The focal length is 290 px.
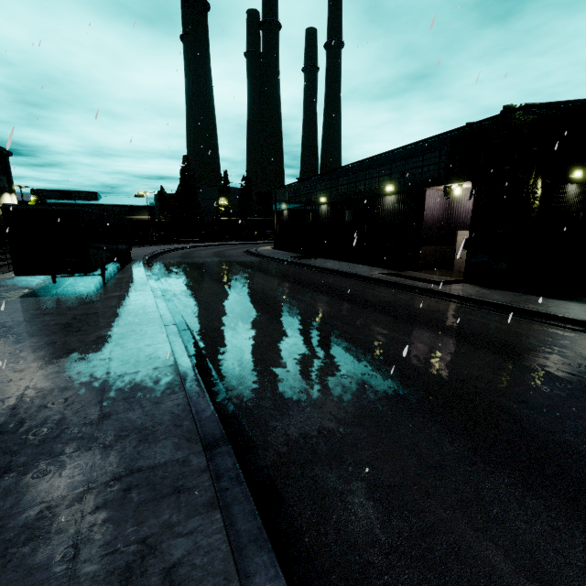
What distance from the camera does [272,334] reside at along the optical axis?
8.73 meters

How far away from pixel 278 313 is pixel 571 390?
26.2 feet

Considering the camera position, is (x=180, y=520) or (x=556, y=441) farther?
(x=556, y=441)

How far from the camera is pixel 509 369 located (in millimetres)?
6598

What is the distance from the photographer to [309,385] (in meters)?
5.89

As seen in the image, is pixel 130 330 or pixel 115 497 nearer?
pixel 115 497

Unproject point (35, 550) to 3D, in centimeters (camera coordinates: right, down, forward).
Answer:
(-231, 231, 263)

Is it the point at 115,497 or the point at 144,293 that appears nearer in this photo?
the point at 115,497

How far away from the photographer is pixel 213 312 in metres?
11.0

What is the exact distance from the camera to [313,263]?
24453 millimetres

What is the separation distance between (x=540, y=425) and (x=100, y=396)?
7311 millimetres

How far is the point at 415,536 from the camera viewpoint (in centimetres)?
302

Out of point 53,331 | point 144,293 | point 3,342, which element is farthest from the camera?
point 144,293

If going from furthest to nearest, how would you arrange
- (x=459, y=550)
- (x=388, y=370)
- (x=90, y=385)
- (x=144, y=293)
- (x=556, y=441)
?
(x=144, y=293) → (x=388, y=370) → (x=90, y=385) → (x=556, y=441) → (x=459, y=550)

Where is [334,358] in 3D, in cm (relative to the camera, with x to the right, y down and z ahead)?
(102, 160, 714)

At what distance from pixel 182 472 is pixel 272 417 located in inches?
67.8

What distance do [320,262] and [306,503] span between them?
22430mm

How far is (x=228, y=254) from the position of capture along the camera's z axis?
35.9m

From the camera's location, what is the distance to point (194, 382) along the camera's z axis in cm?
546

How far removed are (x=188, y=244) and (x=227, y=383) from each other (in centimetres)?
5475

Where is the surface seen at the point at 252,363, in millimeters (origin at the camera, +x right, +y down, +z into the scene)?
(-958, 1647, 6891)

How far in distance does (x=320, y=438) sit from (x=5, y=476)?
3898 mm

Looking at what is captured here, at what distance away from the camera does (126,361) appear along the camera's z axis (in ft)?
20.9
